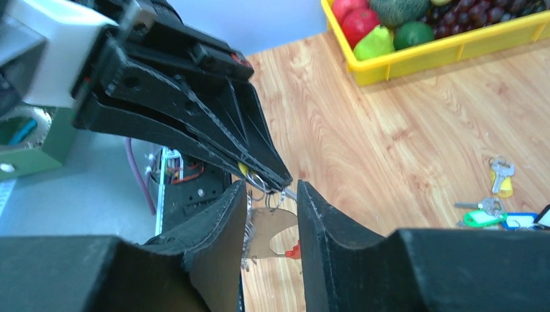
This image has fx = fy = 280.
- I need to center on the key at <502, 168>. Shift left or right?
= right
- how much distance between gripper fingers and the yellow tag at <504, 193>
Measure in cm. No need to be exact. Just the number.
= 37
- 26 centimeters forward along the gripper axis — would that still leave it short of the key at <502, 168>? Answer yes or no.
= No.
